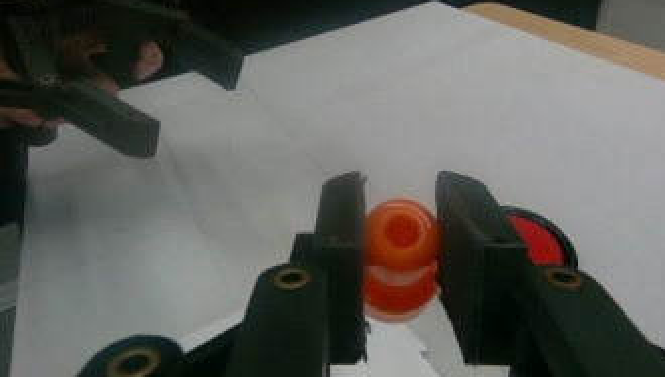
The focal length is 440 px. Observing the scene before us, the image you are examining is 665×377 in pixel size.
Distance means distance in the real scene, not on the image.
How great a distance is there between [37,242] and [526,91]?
15.27 inches

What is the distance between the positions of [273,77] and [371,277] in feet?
1.269

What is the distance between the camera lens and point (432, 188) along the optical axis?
28.8 centimetres

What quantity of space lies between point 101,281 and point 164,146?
0.143 metres

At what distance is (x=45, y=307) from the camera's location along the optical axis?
25.7 cm

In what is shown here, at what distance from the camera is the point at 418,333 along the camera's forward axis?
20.7cm

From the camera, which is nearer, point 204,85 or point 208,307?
point 208,307

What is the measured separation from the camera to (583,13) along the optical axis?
1.261 m

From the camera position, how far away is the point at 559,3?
3.784ft

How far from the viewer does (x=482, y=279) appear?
2.87 inches

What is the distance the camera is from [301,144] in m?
0.352

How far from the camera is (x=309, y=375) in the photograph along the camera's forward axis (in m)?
0.051

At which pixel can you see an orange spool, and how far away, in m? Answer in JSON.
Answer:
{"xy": [400, 255], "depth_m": 0.090}

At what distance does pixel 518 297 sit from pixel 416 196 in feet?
0.707

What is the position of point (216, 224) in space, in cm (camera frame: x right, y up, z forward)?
(-7.4, -2.3, 29.0)

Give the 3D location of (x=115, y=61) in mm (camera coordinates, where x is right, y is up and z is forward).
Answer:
(-126, 74, 264)

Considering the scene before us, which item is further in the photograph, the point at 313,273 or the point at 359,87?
the point at 359,87

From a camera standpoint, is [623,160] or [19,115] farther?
[623,160]
